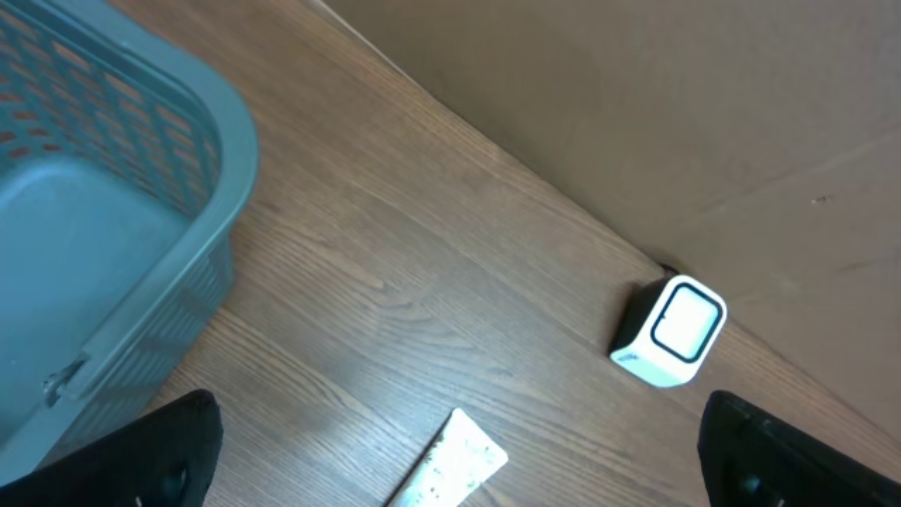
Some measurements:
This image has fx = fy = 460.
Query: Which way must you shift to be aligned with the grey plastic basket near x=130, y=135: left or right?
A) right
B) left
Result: B
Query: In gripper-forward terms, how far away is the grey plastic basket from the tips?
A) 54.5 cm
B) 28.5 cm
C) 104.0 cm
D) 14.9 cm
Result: B
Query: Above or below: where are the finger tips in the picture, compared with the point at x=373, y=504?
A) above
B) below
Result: A
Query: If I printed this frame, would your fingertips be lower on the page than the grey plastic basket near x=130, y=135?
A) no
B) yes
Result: B
